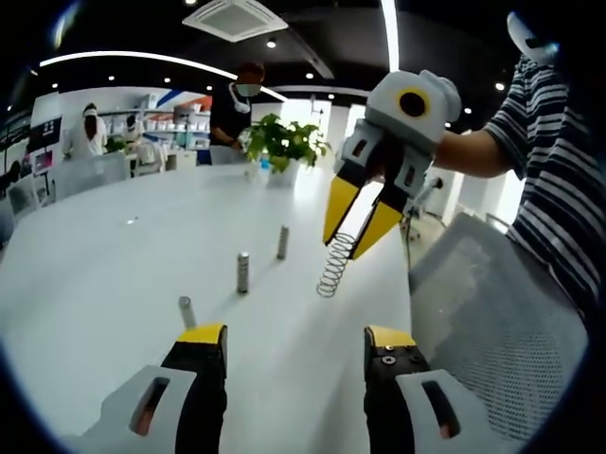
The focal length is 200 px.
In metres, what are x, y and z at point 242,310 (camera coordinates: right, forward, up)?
(-0.066, 0.216, -0.089)

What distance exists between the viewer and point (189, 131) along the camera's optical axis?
3267 millimetres

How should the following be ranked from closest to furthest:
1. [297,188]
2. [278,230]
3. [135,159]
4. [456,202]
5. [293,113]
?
[278,230] → [297,188] → [135,159] → [456,202] → [293,113]

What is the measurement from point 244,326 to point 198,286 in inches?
3.58

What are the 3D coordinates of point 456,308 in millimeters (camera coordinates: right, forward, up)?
(236, 215, -111)

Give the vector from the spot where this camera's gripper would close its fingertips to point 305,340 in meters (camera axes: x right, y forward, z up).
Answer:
(0.003, 0.077, -0.055)

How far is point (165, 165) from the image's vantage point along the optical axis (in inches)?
91.94

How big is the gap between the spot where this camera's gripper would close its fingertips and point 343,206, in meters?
0.085

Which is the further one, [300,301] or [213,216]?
[213,216]

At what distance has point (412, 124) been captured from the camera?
136 millimetres

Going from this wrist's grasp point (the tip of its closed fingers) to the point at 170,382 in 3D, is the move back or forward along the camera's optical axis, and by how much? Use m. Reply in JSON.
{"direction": "back", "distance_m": 0.069}

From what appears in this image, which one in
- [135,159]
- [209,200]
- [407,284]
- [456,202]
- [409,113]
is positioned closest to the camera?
[409,113]

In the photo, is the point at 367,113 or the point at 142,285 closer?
the point at 367,113

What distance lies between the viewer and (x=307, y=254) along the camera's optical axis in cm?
36.2

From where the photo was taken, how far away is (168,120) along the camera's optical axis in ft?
11.070

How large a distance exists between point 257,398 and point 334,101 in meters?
5.633

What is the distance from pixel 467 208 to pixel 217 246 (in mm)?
4777

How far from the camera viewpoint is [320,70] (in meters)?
3.160

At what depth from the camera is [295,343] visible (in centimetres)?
18.7

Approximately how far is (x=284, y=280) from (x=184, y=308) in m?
0.163

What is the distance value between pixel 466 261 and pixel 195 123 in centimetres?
474.3

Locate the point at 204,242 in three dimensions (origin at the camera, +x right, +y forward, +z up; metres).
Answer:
(-0.173, 0.336, -0.014)

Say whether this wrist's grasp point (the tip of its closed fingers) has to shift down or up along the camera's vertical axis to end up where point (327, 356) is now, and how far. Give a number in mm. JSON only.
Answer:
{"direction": "down", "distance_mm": 66}

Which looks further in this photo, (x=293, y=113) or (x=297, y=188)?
(x=293, y=113)

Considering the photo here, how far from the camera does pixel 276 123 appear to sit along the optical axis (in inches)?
31.38

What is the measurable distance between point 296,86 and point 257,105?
146.3cm

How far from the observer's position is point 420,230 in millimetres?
3199
